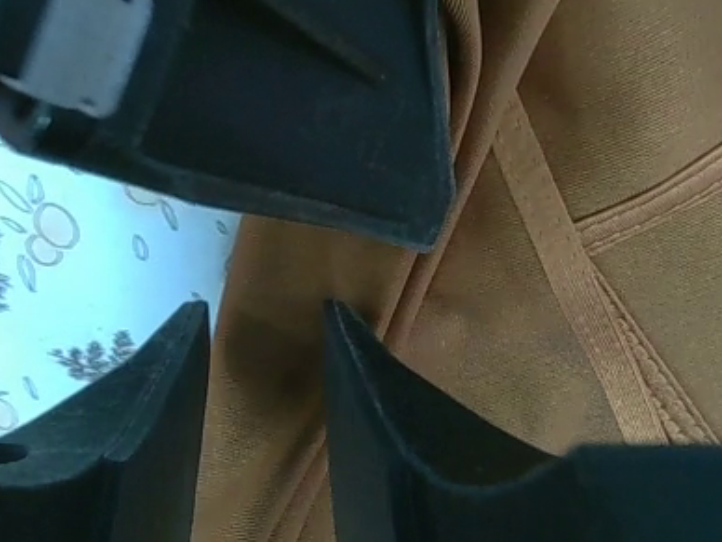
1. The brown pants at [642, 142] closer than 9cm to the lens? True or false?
False.
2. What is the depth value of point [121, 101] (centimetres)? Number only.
6.2
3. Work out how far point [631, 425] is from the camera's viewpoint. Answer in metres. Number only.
0.173
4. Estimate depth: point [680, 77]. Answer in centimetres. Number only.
13.8
